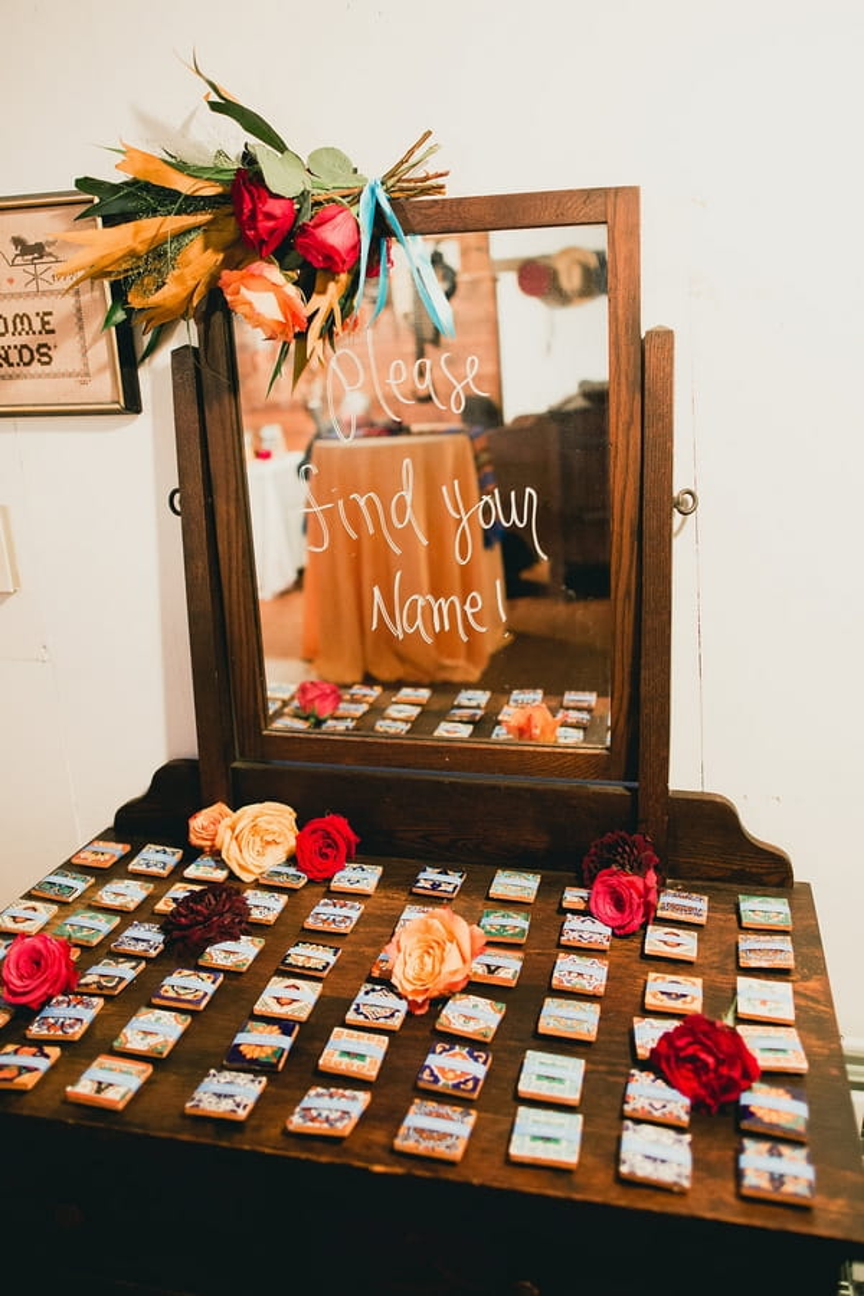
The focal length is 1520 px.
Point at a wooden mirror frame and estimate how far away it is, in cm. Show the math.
Pixel: (428, 769)
Edges: (399, 205), (497, 856)
Size in pixels = √((497 - 399)² + (856 - 205)²) = 658 px
True size ≈ 82.7 cm
Depth = focal length × true size / size in pixels = 1520 × 82.7 / 658 = 191.0 cm
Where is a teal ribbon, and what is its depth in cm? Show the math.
Pixel: (412, 255)
Edges: (360, 195), (445, 336)
Size in pixels = √((445 - 360)² + (336 - 195)²) = 165 px
True size ≈ 19.5 cm
Depth = focal length × true size / size in pixels = 1520 × 19.5 / 165 = 179.6 cm
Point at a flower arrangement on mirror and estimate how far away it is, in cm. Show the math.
Pixel: (254, 235)
Edges: (69, 232), (421, 244)
Size in pixels = √((421 - 69)² + (244 - 232)²) = 352 px
True size ≈ 41.6 cm
Depth = focal length × true size / size in pixels = 1520 × 41.6 / 352 = 179.6 cm
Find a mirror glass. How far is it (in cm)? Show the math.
Pixel: (442, 501)
Edges: (399, 735), (494, 229)
Size in pixels = √((494 - 399)² + (735 - 229)²) = 515 px
True size ≈ 63.8 cm
Depth = focal length × true size / size in pixels = 1520 × 63.8 / 515 = 188.3 cm
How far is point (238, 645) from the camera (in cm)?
198.6
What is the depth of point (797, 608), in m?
1.876
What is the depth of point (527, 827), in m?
1.917
